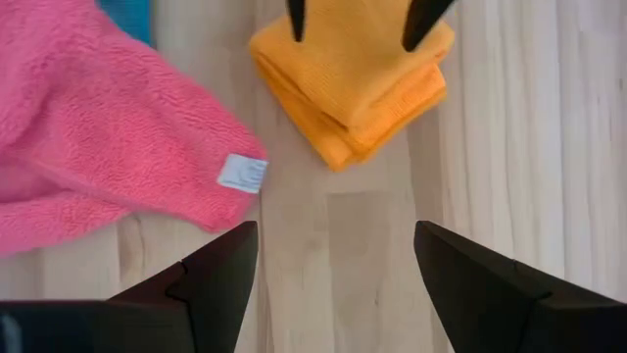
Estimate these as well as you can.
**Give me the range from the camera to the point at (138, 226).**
Depth: 20.1 centimetres.

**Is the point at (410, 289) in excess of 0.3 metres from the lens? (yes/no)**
no

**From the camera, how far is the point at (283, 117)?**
It's roughly 22.2 centimetres from the lens.

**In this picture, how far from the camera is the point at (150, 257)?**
About 20.3 centimetres from the camera.

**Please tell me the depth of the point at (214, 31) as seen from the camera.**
Approximately 21.2 centimetres.

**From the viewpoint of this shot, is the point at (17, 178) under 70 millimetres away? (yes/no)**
no

